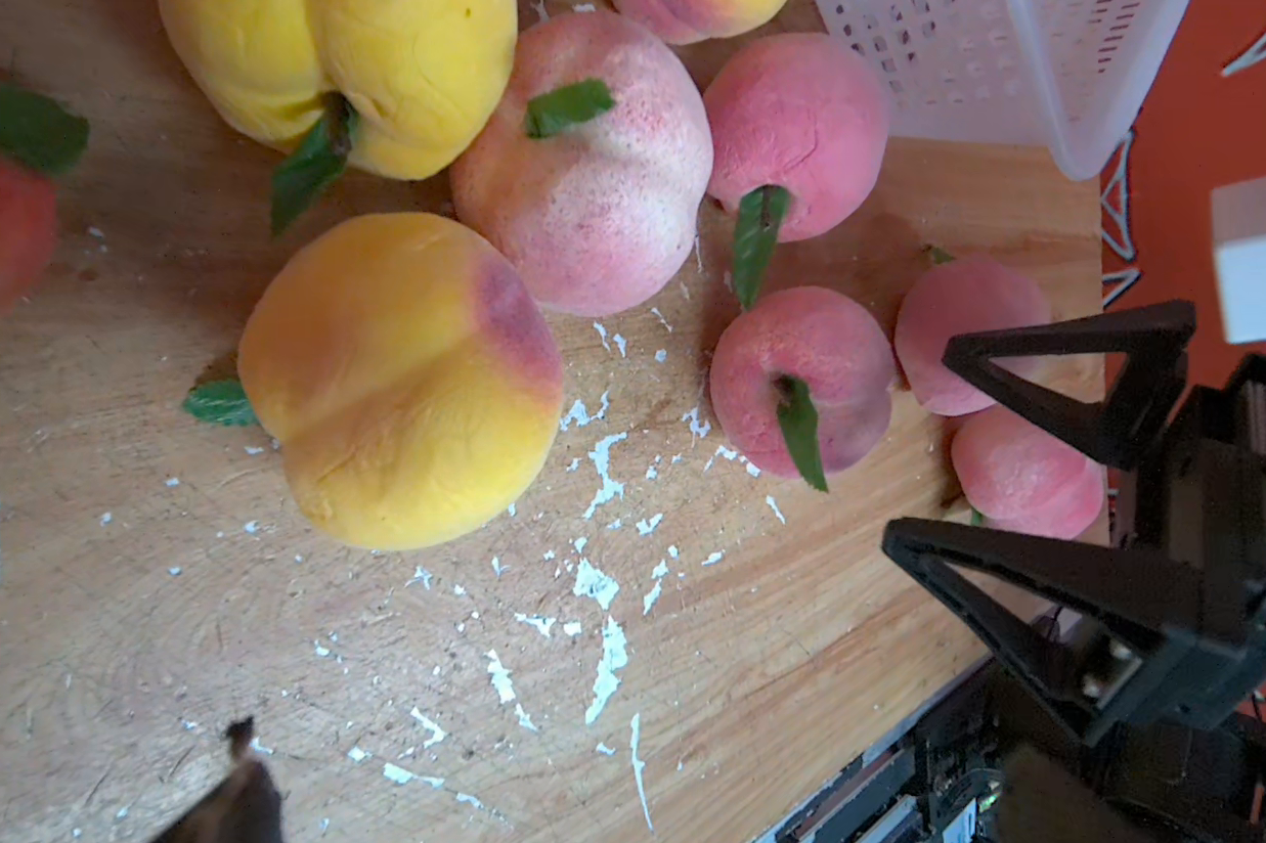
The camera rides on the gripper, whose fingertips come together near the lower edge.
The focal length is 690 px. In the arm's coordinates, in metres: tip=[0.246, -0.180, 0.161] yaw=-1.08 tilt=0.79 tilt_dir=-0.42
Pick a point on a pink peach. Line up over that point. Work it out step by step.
Pink peach: at (808, 336)
Where the gripper would land: (321, 581)
Gap right in the picture: about 0.167 m
Gap up in the picture: about 0.074 m
Picture right, in the arm's axes = (cos(yaw), sin(yaw)) = (cos(-1.08), sin(-1.08)) = (0.471, -0.882)
Picture up, in the arm's axes = (-sin(yaw), cos(yaw)) = (0.882, 0.471)
Move = gap right * picture right + gap up * picture up = 0.167 * (0.471, -0.882) + 0.074 * (0.882, 0.471) = (0.144, -0.112) m
Goal = tip + move = (0.246, -0.180) + (0.144, -0.112) = (0.390, -0.292) m
Distance to move = sqrt(0.144^2 + (-0.112)^2) = 0.182 m
Lined up before the move (within 0.02 m)? 0.182 >= 0.02, so no
